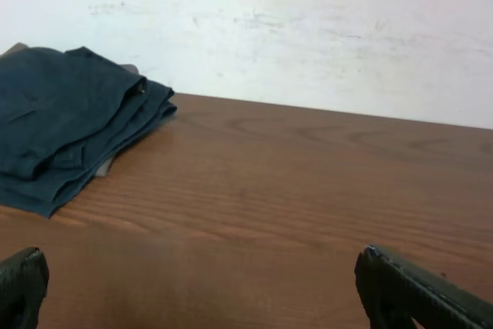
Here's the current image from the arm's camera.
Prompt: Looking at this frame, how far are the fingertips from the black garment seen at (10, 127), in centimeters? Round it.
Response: 35

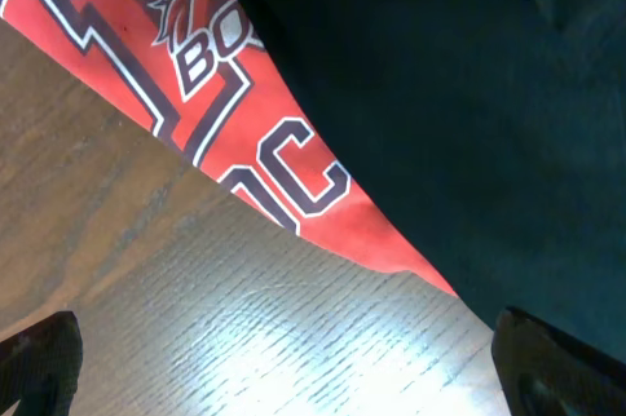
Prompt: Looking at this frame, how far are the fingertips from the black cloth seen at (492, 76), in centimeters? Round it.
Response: 17

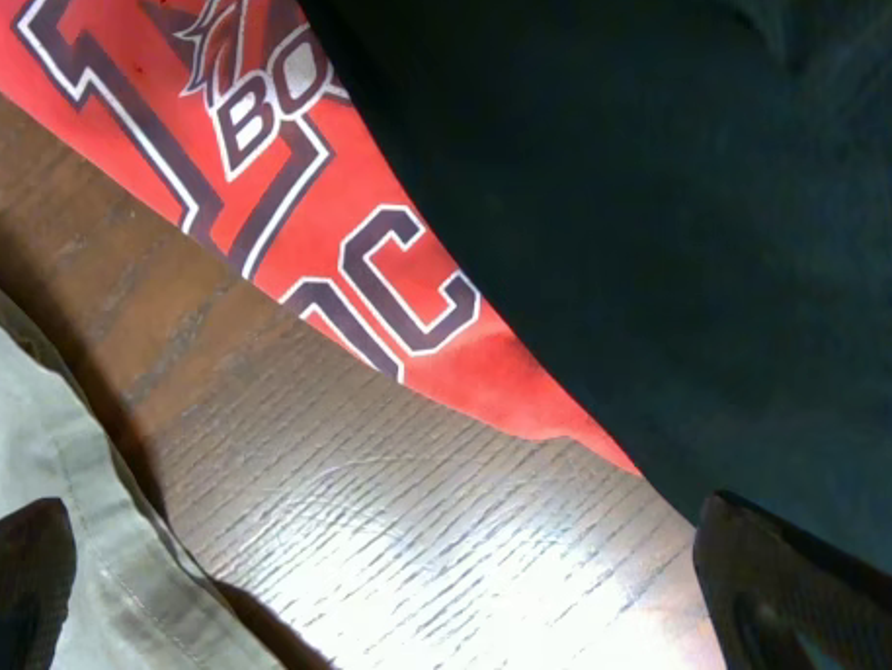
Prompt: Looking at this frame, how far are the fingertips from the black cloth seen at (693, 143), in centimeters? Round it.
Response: 17

